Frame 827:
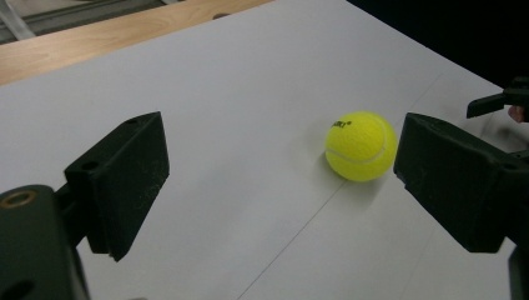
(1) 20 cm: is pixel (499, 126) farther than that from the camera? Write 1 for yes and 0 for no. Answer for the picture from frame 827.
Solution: 1
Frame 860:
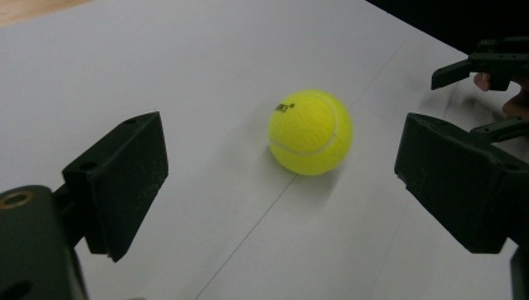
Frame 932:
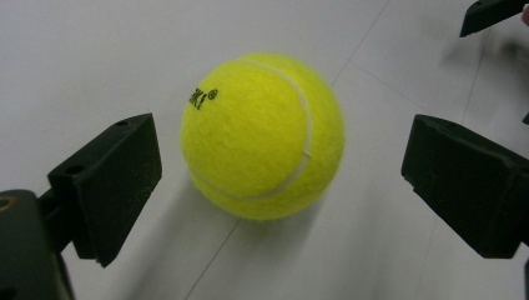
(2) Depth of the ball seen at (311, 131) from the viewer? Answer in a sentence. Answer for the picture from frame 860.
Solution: The scene depth at the ball seen at (311, 131) is 18.6 cm.
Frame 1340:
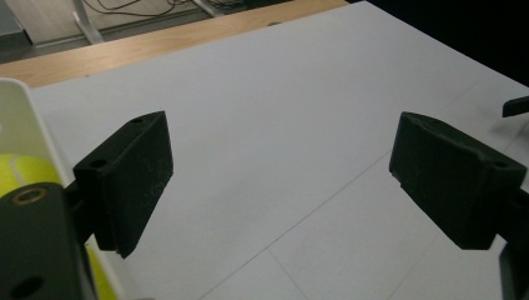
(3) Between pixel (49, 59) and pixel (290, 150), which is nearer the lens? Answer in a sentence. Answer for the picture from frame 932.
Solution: Of pixel (290, 150) and pixel (49, 59), nearest the camera position is pixel (290, 150).
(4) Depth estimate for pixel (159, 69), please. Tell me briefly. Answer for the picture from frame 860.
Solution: The z-distance from the camera to pixel (159, 69) is 26.9 cm.
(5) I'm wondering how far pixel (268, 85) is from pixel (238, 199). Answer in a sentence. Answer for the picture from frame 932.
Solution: In the real scene, pixel (238, 199) and pixel (268, 85) are separated by 3.9 cm, point to point.
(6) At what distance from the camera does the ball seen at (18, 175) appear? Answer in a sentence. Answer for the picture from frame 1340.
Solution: By my estimate, the ball seen at (18, 175) is 20.2 cm from the camera.
